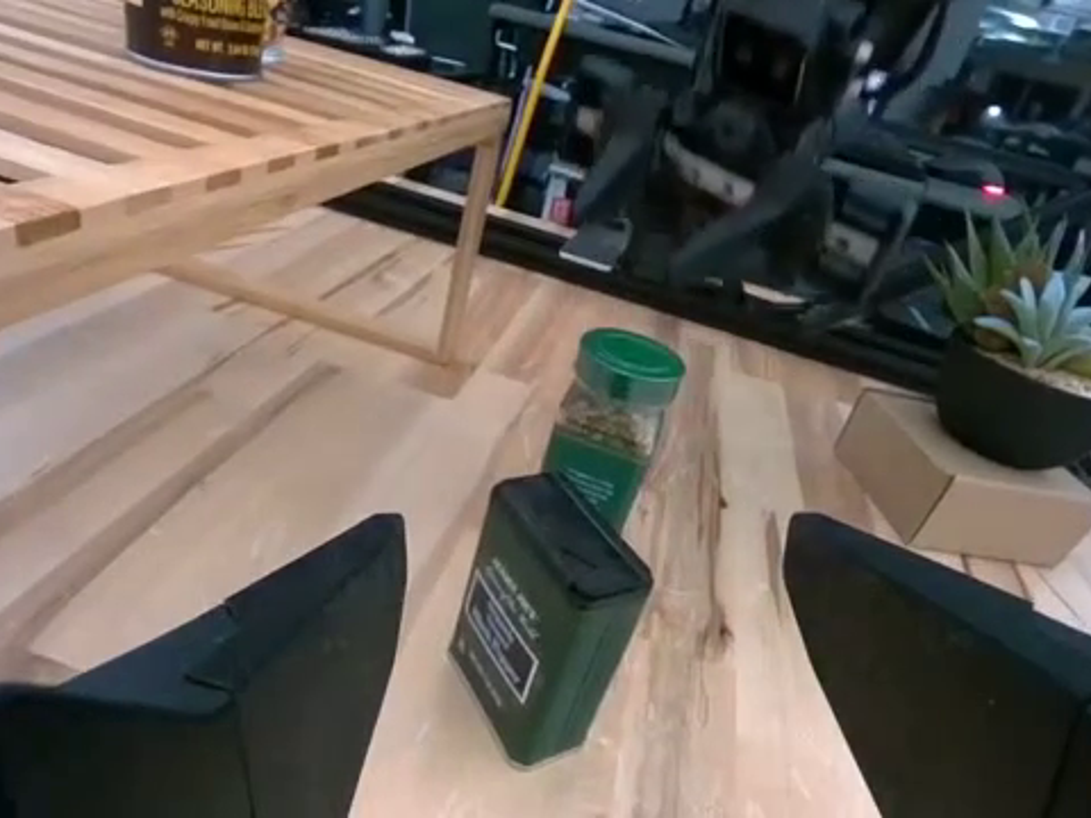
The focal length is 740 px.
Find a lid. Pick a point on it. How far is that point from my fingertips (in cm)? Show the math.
Where the fingertips would meet: at (579, 546), depth ≈ 11.0 cm
Lid: at (628, 364), depth ≈ 29.8 cm
Ahead = object depth - fingertip depth = 29.8 - 11.0 = 18.8 cm
Right of the fingertips ≈ 3.7 cm
Down from the fingertips ≈ -4.1 cm
Distance = √(ahead² + right² + down²) = √(18.8² + 3.7² + (-4.1)²) = 19.6 cm
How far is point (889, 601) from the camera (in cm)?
7.9
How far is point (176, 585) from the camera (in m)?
0.29
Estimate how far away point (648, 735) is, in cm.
27.6
